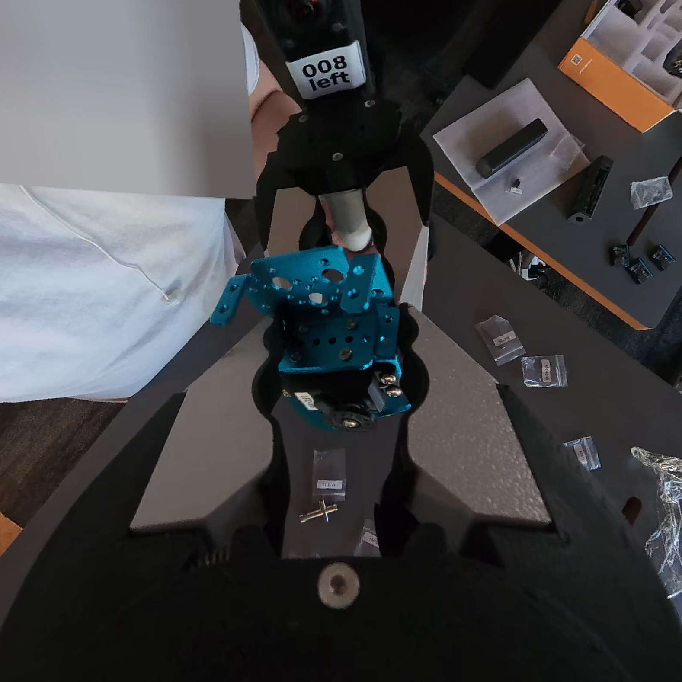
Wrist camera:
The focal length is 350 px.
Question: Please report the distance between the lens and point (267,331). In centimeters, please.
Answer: 11.8cm

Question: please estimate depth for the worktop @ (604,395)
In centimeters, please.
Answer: 45.7cm

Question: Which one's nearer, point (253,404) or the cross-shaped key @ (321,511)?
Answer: point (253,404)

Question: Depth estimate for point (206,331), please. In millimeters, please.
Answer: 438mm

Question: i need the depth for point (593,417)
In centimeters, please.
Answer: 45.2cm

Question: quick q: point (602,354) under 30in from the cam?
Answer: yes

